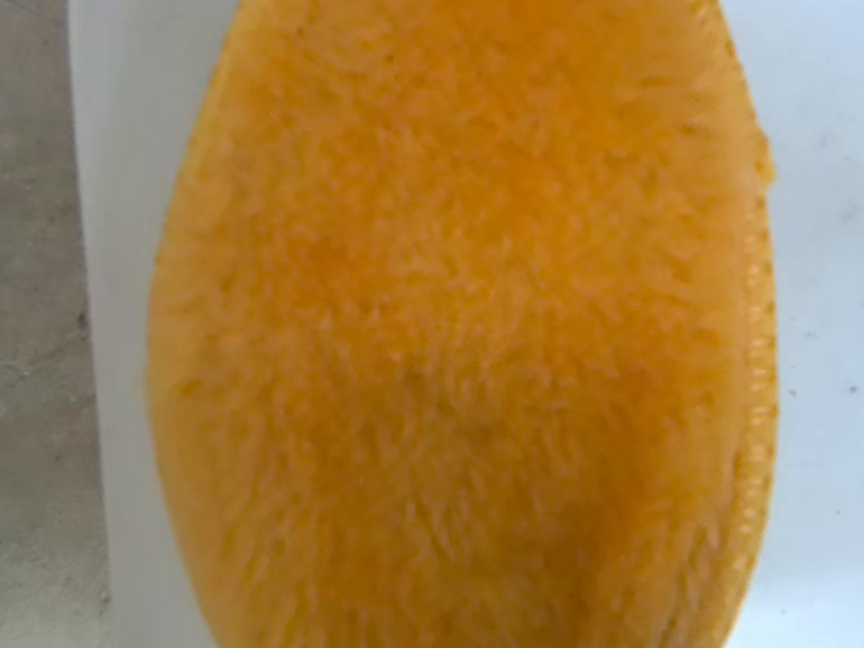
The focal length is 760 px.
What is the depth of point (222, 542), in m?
0.084
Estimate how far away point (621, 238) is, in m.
0.086
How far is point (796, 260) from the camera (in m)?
0.155
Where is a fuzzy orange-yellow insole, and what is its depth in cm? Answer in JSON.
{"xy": [468, 395], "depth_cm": 8.6}
